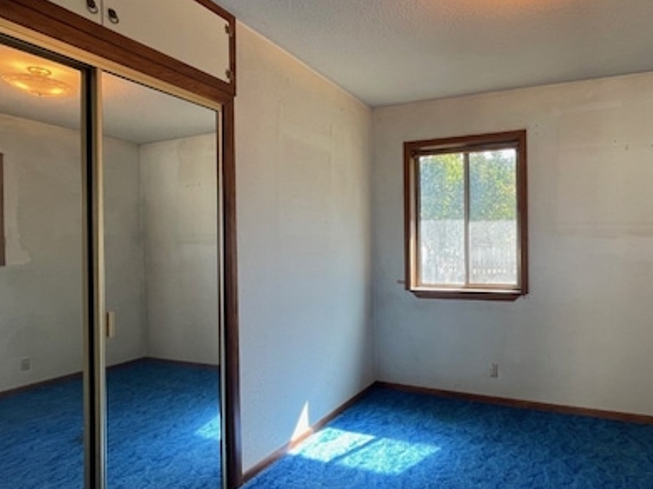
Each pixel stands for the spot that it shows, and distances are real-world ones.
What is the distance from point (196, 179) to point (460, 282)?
7.66 ft

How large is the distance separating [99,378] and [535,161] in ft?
10.4

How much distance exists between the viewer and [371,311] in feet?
13.4

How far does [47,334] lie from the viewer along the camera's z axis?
6.46 ft

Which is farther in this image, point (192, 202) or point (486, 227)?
point (486, 227)

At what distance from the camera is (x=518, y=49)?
2683 mm

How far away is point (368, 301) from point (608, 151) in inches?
93.3

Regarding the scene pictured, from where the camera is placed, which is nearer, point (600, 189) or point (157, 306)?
point (157, 306)

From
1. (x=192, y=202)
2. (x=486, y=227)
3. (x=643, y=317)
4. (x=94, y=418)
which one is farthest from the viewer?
(x=486, y=227)

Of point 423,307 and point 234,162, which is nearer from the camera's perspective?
point 234,162

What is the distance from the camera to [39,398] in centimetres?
196

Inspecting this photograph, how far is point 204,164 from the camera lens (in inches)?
97.9

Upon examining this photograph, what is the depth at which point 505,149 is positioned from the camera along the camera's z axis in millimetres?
3497

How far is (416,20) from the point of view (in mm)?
2422

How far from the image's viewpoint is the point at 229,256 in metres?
2.57

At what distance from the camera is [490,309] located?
352 cm

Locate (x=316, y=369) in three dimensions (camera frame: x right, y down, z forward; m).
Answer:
(-0.04, 0.93, 3.30)

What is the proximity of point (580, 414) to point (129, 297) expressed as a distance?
320cm

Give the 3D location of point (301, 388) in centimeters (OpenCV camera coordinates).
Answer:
(-14, 100, 313)

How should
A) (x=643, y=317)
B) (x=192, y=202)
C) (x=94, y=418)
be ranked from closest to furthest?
(x=94, y=418)
(x=192, y=202)
(x=643, y=317)

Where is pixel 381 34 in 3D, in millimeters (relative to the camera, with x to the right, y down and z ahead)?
(353, -1261, 2626)

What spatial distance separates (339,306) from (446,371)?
1.13m

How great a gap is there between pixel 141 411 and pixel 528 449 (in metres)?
2.29
